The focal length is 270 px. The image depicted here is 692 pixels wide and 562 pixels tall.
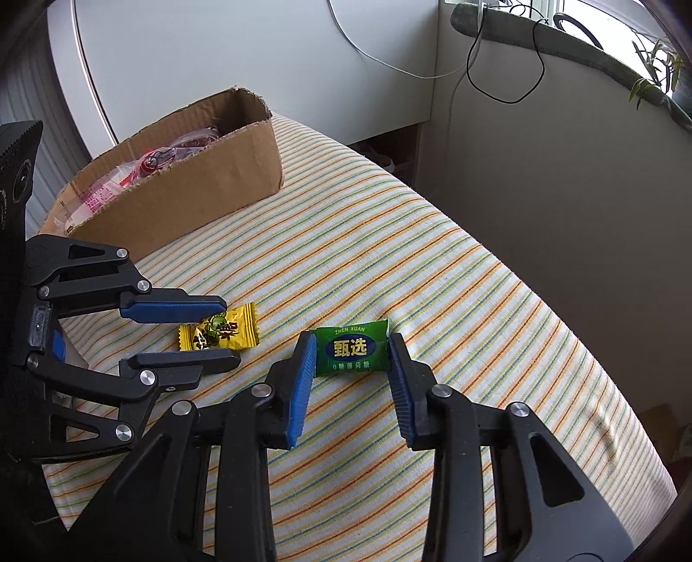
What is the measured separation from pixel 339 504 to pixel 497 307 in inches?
5.08

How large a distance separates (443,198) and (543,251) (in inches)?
11.42

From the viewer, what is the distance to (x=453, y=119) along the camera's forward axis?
47.4cm

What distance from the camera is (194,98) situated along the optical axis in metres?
0.258

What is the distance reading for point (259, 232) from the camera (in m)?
0.172

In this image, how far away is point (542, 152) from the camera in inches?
13.65

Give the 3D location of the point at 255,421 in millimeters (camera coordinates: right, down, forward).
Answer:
(-25, 41, 63)

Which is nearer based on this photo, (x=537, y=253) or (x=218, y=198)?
(x=218, y=198)

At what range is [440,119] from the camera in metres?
0.509

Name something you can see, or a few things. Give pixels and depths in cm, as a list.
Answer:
- green candy (351,349): 11.4 cm
- striped counter (433,268): 15.0 cm
- yellow candy (225,333): 12.4 cm

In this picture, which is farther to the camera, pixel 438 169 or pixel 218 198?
pixel 438 169

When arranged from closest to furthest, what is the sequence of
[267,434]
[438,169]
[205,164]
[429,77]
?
[267,434], [205,164], [429,77], [438,169]

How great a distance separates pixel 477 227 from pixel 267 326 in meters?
0.590

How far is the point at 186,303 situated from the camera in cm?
11.7

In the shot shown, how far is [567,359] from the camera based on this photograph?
0.110 meters

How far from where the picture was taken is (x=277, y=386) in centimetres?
8.0

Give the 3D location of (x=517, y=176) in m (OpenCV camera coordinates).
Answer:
(0.332, -0.191, 0.420)

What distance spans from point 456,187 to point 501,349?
0.551 meters
